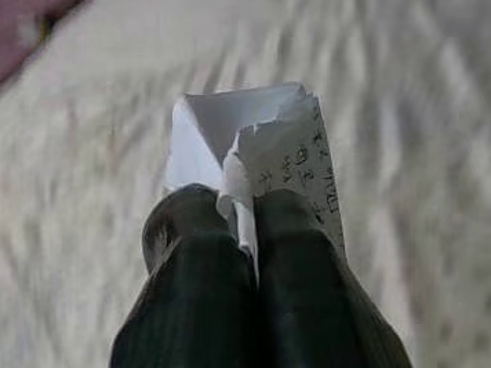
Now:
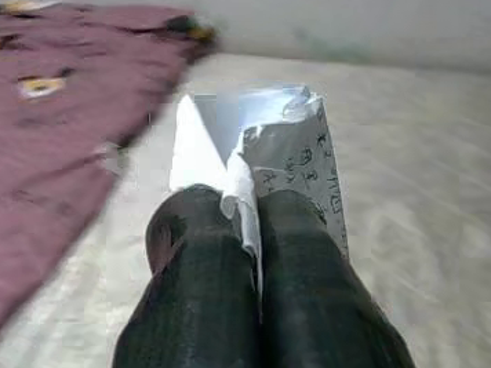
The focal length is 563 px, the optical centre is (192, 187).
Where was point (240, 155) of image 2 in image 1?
moved
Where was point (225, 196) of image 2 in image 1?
moved
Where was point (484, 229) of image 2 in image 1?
out of view
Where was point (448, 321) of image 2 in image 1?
[362, 33]
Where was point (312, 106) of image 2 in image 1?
moved
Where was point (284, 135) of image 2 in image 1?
moved
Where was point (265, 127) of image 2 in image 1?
moved
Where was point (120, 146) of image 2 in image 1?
[41, 21]
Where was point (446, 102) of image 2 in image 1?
out of view
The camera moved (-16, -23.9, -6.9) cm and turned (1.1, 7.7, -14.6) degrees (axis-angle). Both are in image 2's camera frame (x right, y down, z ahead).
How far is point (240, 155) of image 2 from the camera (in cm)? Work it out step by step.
Same point in image 1: it moved, so can't triangulate
Estimated depth: about 10.8 cm
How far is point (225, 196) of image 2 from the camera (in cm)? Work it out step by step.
Same point in image 1: it moved, so can't triangulate
Estimated depth: about 9.0 cm
